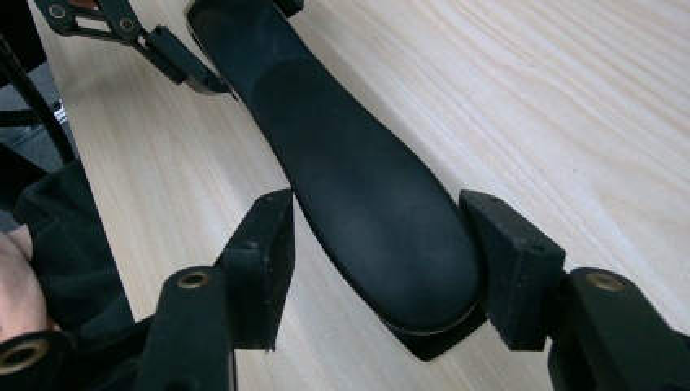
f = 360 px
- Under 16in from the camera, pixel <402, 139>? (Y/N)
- Y
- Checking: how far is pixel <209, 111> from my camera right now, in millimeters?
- Depth: 242mm.
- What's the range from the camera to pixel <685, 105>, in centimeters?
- 17.5cm or so.
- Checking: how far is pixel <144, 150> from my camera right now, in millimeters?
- The camera is 244mm from pixel <144, 150>.
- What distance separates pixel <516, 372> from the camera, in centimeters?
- Its depth is about 15.4cm.
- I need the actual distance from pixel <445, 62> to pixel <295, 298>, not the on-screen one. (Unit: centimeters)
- Around 16.3cm, point to point.
